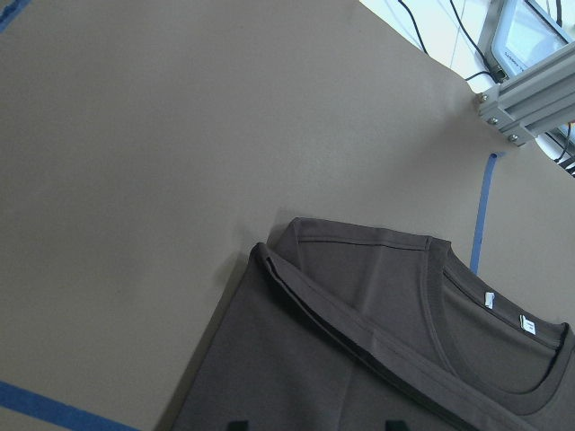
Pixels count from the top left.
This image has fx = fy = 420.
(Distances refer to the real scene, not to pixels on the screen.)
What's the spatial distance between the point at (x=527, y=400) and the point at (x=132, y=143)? 15.2in.
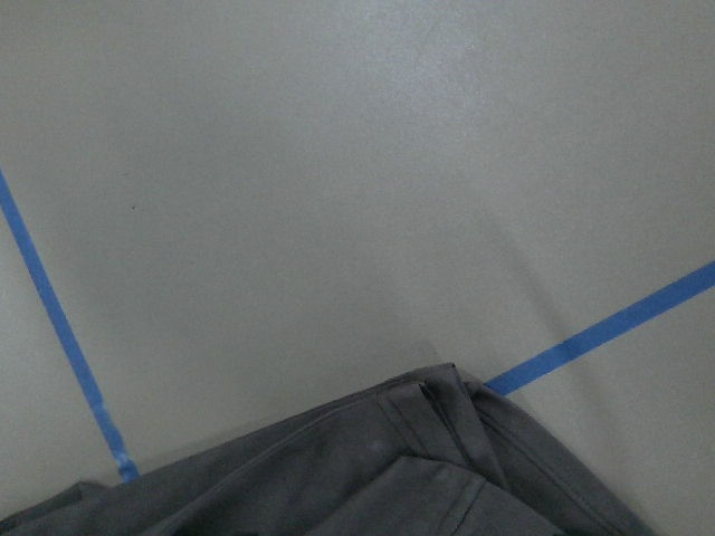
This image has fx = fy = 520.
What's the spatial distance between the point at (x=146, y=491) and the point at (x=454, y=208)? 9.0in.
